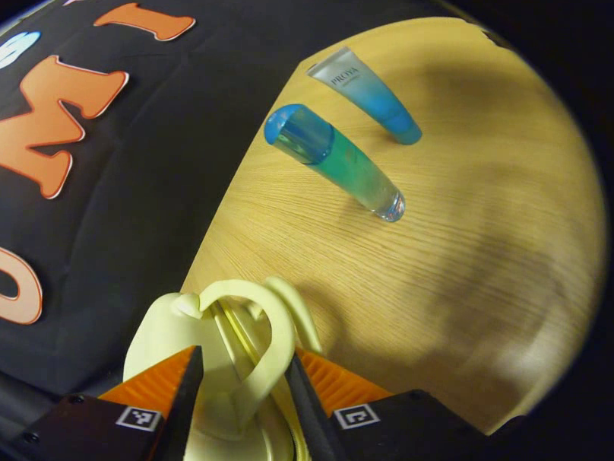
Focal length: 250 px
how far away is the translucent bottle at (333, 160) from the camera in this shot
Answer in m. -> Depth: 0.160 m.
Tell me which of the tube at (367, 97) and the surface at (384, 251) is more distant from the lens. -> I think the surface at (384, 251).
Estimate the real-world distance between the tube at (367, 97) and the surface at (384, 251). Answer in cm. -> I get 16.6 cm.
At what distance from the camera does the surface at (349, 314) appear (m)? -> Its depth is about 0.229 m.
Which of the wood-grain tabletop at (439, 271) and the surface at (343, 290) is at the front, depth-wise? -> It's the wood-grain tabletop at (439, 271).
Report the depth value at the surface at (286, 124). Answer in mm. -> Somewhere near 133 mm.
